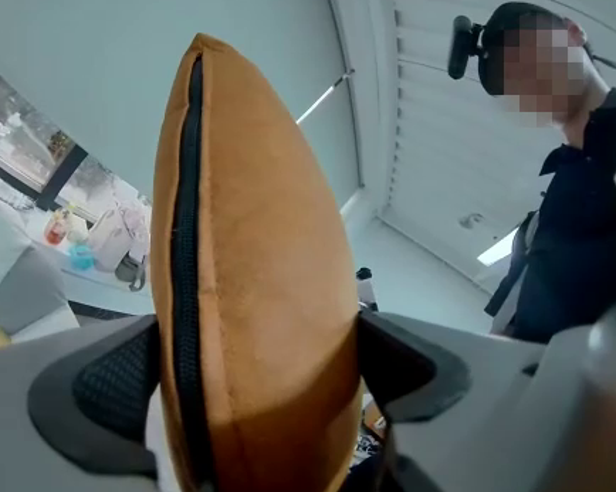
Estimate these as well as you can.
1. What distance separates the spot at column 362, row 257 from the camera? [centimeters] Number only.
346.8
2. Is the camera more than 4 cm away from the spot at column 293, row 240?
Yes.
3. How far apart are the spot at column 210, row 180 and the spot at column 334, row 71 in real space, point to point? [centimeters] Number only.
192.8
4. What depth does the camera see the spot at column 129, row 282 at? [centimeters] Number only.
88.1
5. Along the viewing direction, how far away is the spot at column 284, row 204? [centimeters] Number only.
8.4
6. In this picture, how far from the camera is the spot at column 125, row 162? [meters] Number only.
0.735
